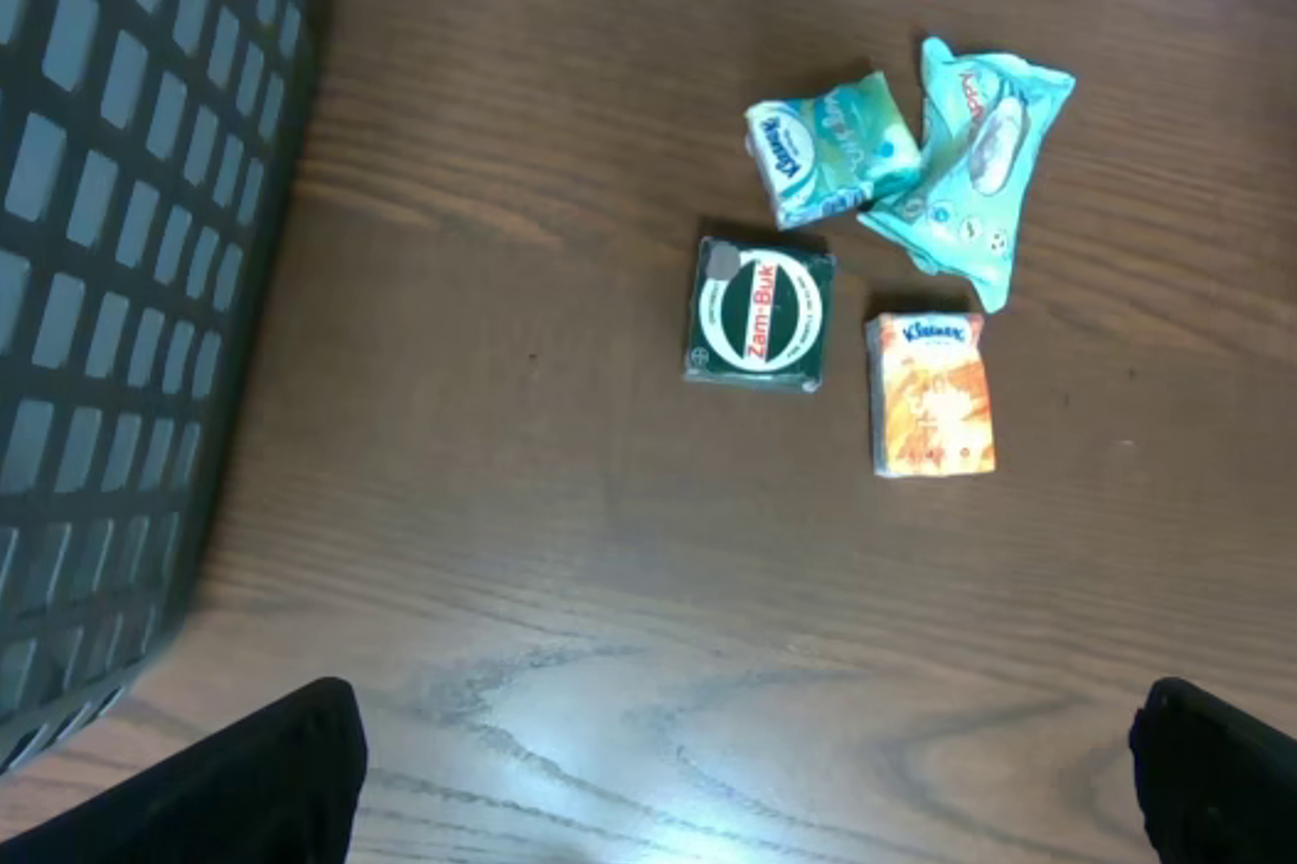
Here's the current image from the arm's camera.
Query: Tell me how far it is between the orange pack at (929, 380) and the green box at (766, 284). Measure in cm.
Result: 8.5 cm
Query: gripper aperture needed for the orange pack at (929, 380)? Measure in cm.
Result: 5.1 cm
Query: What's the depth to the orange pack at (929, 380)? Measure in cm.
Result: 35.7 cm
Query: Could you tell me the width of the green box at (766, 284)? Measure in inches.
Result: 2.4 in
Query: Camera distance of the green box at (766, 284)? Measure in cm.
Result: 36.2 cm
